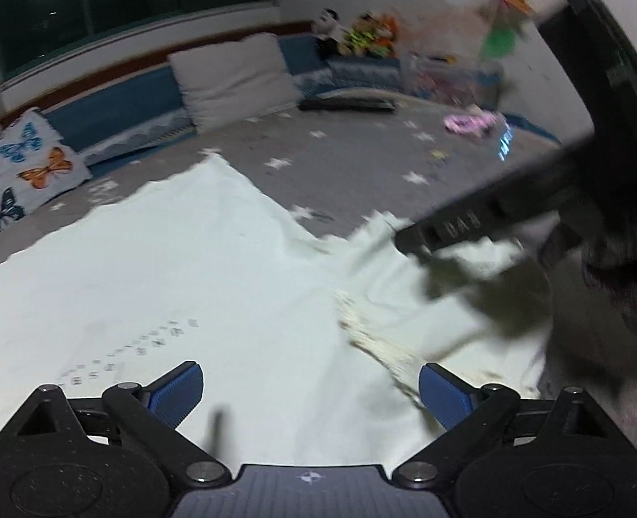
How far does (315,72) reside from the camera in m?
1.968

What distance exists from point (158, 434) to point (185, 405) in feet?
0.164

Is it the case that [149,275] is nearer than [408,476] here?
No

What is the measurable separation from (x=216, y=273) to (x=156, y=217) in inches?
4.92

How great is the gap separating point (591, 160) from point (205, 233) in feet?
0.905

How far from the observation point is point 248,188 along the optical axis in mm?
340

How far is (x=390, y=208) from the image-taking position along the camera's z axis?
0.308 meters

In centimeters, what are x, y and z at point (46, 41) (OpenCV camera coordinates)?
(-177.8, -147.5, 157.2)

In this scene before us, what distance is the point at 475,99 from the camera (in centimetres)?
130.7

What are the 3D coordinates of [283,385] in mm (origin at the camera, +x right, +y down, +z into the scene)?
(-18, 63, 176)

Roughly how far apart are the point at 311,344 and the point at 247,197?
0.594ft

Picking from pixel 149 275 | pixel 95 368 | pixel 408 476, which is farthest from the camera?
pixel 149 275

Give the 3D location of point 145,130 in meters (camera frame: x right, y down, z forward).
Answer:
(-0.850, -0.643, 1.583)

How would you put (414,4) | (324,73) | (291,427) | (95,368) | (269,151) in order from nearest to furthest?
(291,427), (95,368), (269,151), (414,4), (324,73)

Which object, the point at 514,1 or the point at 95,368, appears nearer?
the point at 95,368

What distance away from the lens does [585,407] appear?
7.1cm

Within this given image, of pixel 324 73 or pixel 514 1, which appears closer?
pixel 514 1

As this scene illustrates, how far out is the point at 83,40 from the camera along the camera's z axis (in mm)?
1741

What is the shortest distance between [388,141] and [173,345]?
35.0 cm

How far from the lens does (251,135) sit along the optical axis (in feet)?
1.640

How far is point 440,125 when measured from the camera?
479mm

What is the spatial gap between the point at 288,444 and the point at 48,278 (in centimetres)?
28.2

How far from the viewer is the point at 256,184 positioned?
36.9 cm
